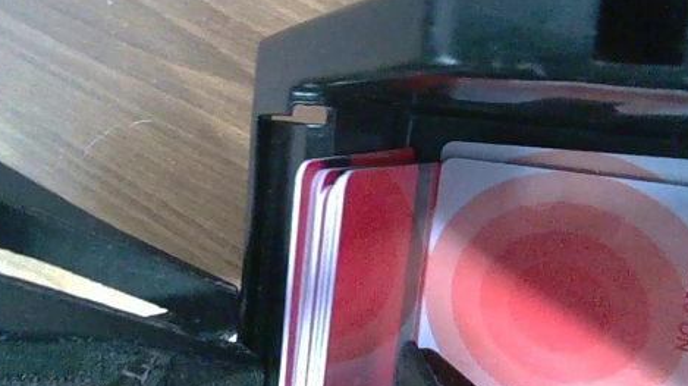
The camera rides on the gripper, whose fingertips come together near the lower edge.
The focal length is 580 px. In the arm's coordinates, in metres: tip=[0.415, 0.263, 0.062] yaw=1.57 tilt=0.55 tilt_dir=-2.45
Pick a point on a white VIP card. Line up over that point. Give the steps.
White VIP card: at (578, 291)
Spot straight below the gripper: (294, 375)
Offset right in the picture ~ 0.046 m
Offset up in the picture ~ 0.011 m
Picture right, in the arm's axes = (cos(yaw), sin(yaw)) = (cos(1.57), sin(1.57)) = (0.001, 1.000)
Picture up, in the arm's axes = (-sin(yaw), cos(yaw)) = (-1.000, 0.001)
Move = offset right * picture right + offset up * picture up = 0.046 * (0.001, 1.000) + 0.011 * (-1.000, 0.001) = (-0.011, 0.046) m
Goal = tip + move = (0.415, 0.263) + (-0.011, 0.046) = (0.404, 0.309) m
Distance to move = sqrt((-0.011)**2 + 0.046**2) = 0.047 m
Lined up before moving (within 0.02 m)? 0.047 >= 0.02, so no
